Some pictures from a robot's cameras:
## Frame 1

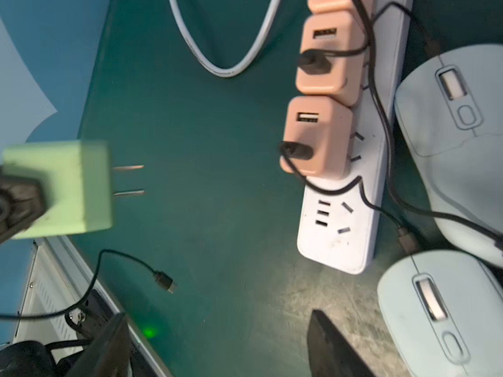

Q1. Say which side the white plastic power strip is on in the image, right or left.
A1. right

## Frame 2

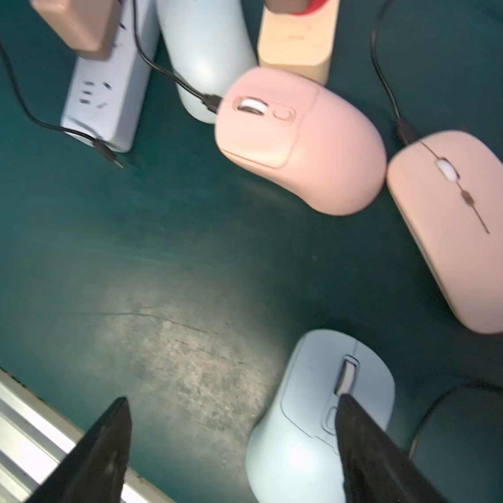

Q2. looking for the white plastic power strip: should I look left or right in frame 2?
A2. left

